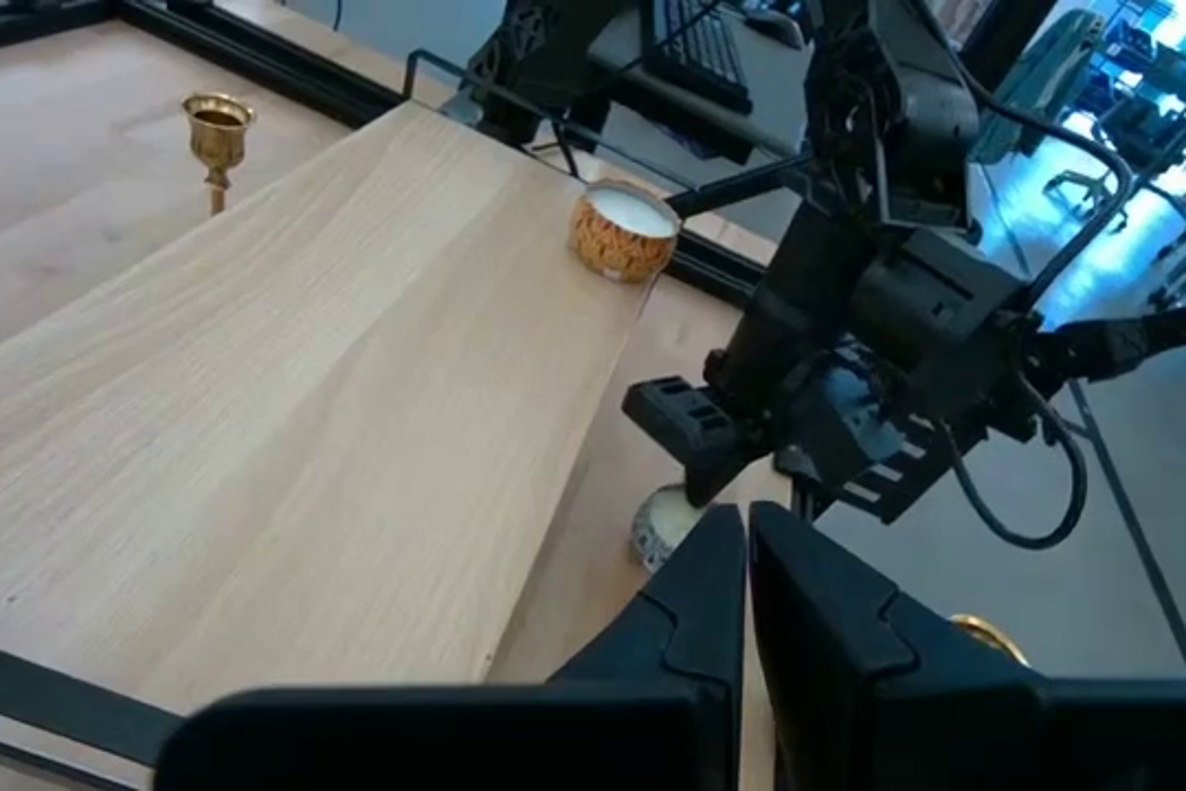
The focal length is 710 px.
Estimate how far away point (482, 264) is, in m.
0.38
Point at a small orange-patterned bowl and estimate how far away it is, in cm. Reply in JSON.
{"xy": [627, 227], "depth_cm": 39.9}
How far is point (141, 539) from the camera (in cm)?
21.5
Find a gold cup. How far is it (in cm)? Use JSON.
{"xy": [220, 117], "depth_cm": 36.3}
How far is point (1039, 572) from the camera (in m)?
2.05
